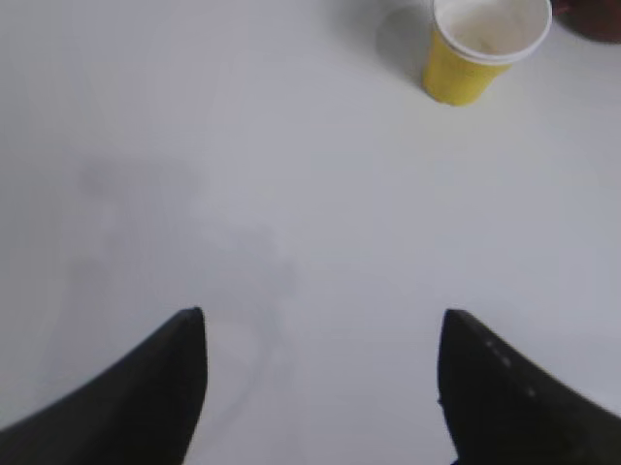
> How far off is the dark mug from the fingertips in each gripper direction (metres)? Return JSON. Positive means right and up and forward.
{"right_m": 0.208, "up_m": 0.085, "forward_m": 0.292}
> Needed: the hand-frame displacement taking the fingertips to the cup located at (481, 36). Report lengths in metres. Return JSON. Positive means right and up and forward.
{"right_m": 0.110, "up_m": 0.073, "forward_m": 0.245}
